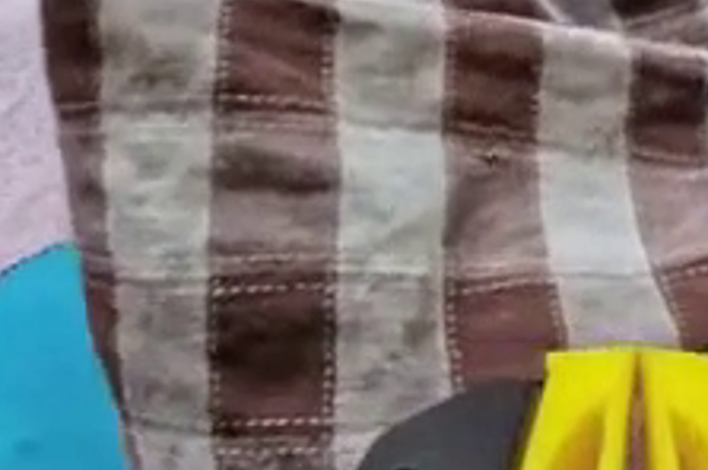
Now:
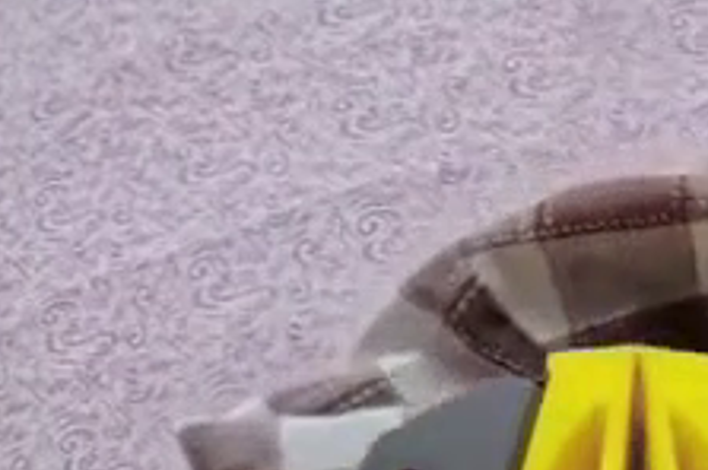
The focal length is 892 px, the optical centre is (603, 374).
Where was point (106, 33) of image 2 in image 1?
out of view
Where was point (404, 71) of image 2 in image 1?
out of view
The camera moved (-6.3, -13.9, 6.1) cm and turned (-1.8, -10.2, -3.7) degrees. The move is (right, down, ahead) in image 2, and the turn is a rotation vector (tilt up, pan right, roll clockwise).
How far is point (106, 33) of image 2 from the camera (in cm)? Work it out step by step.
Same point in image 1: out of view, so can't triangulate
Estimated depth ≈ 26.3 cm
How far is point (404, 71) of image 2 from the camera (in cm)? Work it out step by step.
Same point in image 1: out of view, so can't triangulate
Estimated depth ≈ 26.1 cm
